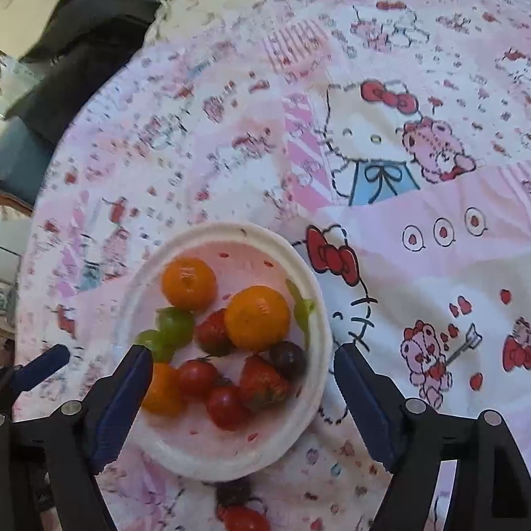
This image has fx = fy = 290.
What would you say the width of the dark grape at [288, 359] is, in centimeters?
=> 2.4 centimeters
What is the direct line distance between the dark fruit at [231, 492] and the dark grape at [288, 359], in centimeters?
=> 10.7 centimeters
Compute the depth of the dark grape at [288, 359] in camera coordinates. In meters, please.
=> 0.168 meters
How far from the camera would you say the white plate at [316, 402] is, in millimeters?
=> 150 millimeters
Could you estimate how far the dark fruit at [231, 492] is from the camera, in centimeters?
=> 16.1 centimeters
